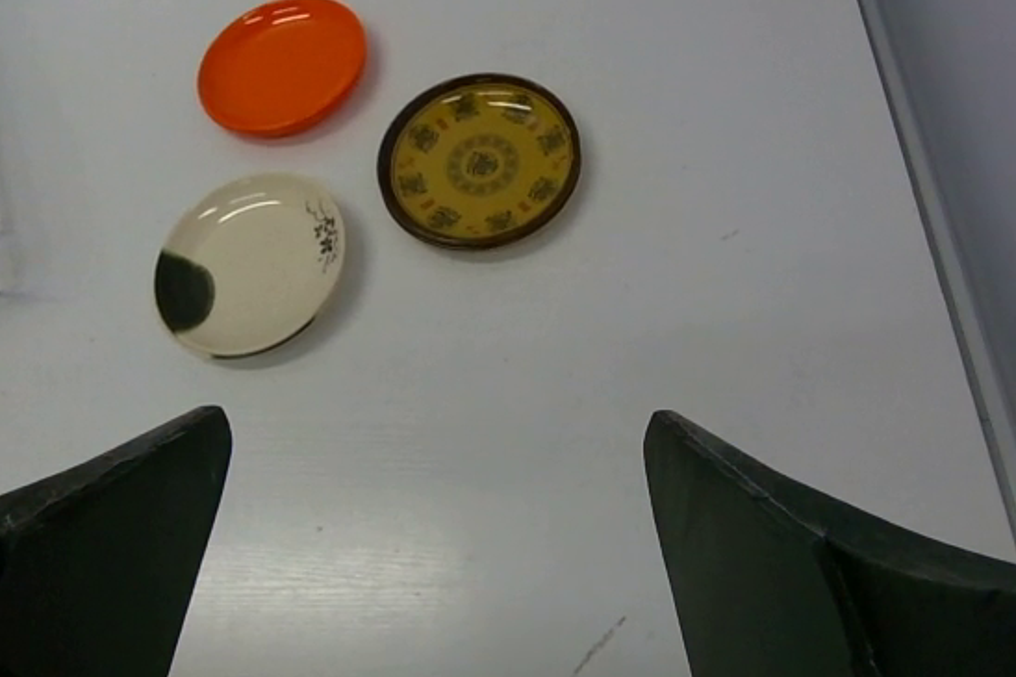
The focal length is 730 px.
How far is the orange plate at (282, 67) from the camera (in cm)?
64.7
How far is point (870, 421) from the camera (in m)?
0.429
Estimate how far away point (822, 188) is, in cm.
49.6
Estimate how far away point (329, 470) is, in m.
0.474
